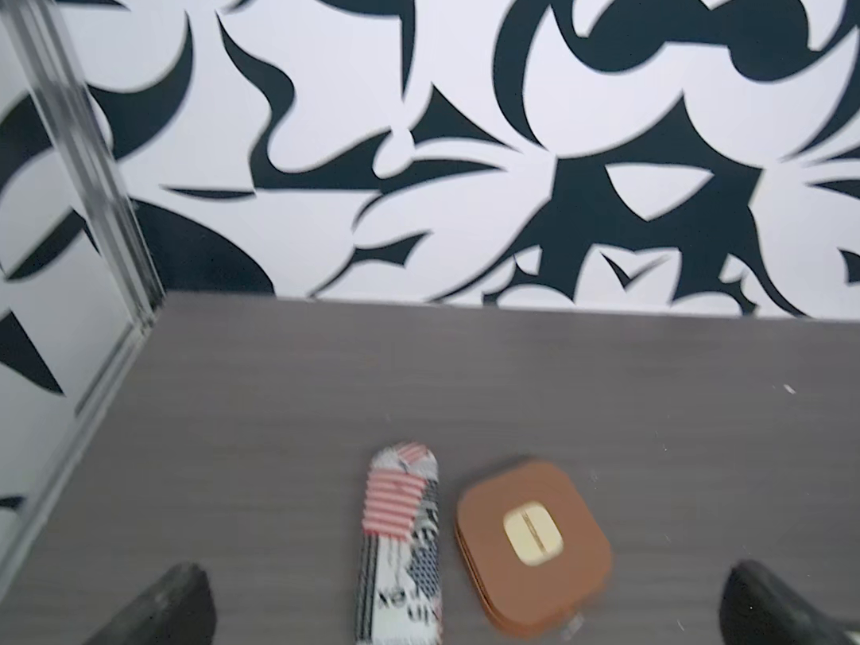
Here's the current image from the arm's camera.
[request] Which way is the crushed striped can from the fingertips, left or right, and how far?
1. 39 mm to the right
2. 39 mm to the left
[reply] 2. 39 mm to the left
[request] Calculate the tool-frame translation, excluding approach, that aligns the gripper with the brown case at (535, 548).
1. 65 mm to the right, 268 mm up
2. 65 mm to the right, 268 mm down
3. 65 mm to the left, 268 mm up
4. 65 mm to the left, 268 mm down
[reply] 2. 65 mm to the right, 268 mm down
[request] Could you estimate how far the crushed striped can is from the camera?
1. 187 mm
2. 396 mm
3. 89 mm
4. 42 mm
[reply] 2. 396 mm
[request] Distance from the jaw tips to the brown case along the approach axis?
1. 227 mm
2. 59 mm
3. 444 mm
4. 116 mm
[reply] 1. 227 mm
